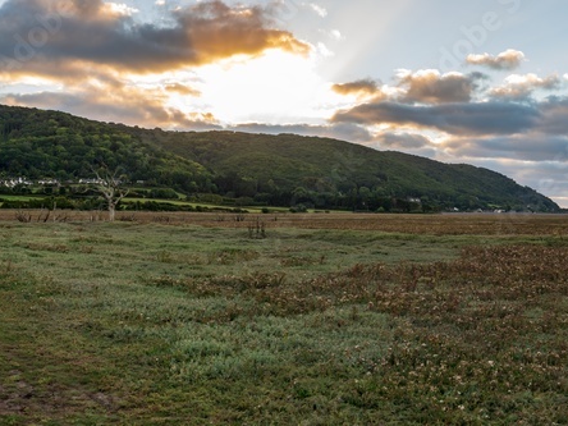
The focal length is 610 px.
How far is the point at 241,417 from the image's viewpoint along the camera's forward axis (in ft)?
33.9

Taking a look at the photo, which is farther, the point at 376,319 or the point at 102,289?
the point at 102,289

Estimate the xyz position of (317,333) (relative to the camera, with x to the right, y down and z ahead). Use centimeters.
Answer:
(85, 322, 1657)

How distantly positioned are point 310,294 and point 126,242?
28401 millimetres

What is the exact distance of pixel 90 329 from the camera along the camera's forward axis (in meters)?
16.7

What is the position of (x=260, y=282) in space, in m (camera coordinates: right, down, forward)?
(-1.06, 2.91, 25.71)

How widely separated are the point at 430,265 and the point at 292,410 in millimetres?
23375

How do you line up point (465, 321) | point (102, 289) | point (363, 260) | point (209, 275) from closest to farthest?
point (465, 321) < point (102, 289) < point (209, 275) < point (363, 260)

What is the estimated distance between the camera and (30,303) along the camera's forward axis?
2019 centimetres

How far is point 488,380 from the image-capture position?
12.5 metres

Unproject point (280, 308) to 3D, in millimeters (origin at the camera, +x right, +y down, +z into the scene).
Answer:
(-159, 3103, 19839)

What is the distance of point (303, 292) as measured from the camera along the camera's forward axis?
2344cm

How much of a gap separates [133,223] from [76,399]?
65895 mm

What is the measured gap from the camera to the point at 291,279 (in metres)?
27.4

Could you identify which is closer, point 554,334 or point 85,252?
point 554,334

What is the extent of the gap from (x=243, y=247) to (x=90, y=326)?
93.7ft

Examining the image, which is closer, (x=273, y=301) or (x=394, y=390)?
(x=394, y=390)

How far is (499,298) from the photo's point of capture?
2271 centimetres

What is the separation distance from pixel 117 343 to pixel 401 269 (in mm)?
18524

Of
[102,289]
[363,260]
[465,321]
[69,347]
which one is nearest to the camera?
[69,347]

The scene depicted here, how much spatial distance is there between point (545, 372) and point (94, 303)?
13592 millimetres

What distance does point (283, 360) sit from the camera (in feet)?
44.7

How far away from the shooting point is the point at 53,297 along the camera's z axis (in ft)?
69.2
